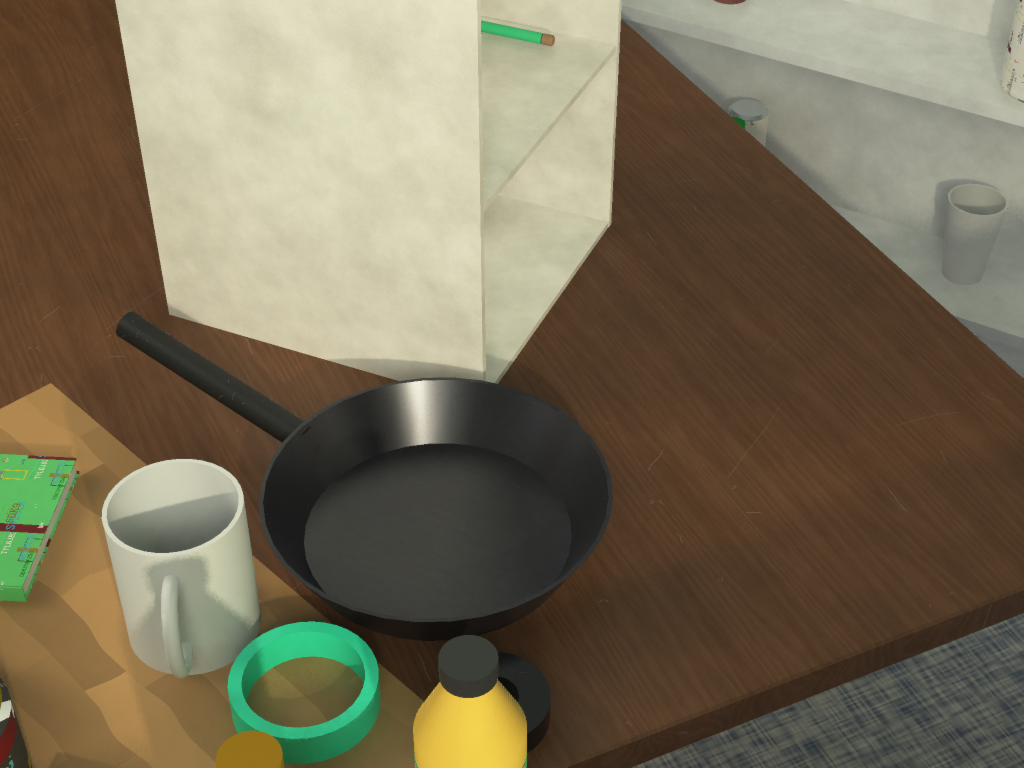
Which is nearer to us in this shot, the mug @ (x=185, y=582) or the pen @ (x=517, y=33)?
the mug

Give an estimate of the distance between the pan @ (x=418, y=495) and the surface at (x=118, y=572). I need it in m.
0.240 m

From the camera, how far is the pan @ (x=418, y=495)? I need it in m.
1.143 m

